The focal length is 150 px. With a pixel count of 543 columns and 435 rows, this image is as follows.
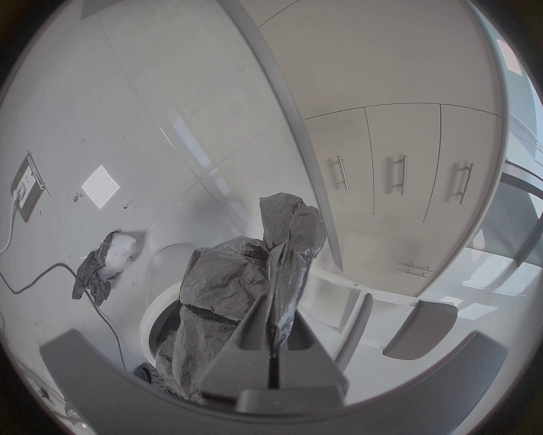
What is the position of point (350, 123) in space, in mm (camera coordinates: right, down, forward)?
(253, -302, 383)

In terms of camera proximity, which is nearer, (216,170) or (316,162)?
(216,170)

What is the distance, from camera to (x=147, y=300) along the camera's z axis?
305mm

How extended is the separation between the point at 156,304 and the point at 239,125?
0.50 meters

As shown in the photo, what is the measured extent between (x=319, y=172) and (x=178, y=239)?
0.65 metres

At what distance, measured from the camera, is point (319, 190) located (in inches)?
30.01

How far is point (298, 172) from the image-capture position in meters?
0.68

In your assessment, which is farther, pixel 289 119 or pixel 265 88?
pixel 289 119

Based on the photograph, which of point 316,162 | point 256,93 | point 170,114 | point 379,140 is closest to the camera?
point 170,114

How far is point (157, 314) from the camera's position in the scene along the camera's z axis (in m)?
0.13

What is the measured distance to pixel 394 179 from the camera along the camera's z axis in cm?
41.6

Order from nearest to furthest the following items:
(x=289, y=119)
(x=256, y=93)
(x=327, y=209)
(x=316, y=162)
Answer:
1. (x=256, y=93)
2. (x=289, y=119)
3. (x=316, y=162)
4. (x=327, y=209)

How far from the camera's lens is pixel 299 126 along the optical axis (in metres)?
0.55

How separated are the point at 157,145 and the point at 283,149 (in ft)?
1.51

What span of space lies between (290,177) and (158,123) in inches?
20.87

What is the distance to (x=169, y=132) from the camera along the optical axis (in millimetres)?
291

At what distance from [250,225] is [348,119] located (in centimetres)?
49.1

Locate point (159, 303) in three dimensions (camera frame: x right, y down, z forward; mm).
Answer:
(-145, 110, 142)

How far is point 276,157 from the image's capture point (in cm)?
56.3

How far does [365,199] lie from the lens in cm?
56.3

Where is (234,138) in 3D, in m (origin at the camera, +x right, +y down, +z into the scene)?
(-0.119, -0.251, 0.421)

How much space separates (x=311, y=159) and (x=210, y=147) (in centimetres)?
45.6

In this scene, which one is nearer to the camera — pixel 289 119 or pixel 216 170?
pixel 216 170
